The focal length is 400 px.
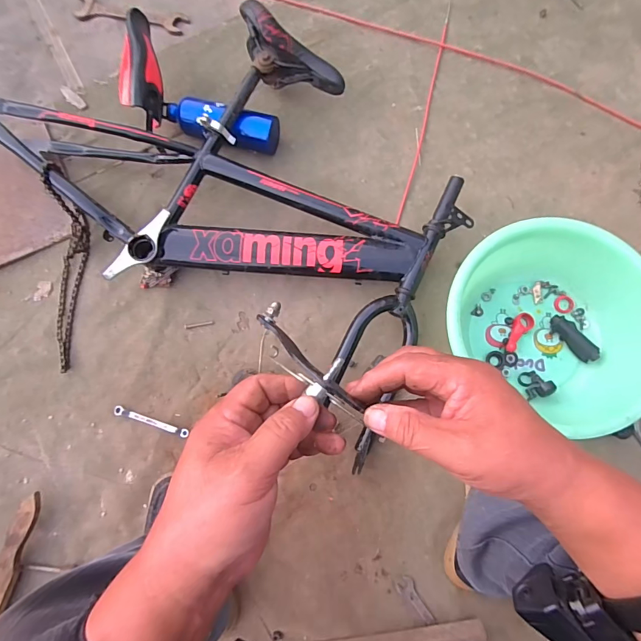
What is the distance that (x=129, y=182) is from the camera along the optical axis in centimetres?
81.5

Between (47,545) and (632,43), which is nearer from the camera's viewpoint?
(47,545)

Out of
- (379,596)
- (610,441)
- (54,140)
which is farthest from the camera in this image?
(54,140)

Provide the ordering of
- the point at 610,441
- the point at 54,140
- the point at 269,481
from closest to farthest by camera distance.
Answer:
the point at 269,481
the point at 610,441
the point at 54,140

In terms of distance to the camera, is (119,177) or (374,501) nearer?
(374,501)

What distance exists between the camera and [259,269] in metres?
0.714

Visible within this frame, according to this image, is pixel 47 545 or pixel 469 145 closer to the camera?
pixel 47 545

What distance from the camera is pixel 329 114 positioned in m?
0.846

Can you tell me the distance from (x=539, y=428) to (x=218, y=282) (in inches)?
25.28

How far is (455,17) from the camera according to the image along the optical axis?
0.897 metres

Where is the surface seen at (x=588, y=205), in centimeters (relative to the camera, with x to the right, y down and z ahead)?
(55.0, -23.4, 80.7)

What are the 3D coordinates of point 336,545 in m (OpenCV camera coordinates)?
(0.028, 0.395, 0.671)

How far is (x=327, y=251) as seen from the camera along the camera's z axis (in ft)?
2.333

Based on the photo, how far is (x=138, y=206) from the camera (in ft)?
2.639

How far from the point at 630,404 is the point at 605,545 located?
520 mm

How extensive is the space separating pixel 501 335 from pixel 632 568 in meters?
0.573

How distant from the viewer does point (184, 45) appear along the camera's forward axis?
87.9cm

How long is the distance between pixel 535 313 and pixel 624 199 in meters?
0.319

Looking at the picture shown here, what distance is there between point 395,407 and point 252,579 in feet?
1.924

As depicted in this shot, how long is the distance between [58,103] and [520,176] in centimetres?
94.8

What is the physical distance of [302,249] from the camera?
712mm

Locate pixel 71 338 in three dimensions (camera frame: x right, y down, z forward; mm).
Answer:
(-462, 36, 750)

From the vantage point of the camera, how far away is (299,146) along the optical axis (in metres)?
0.832
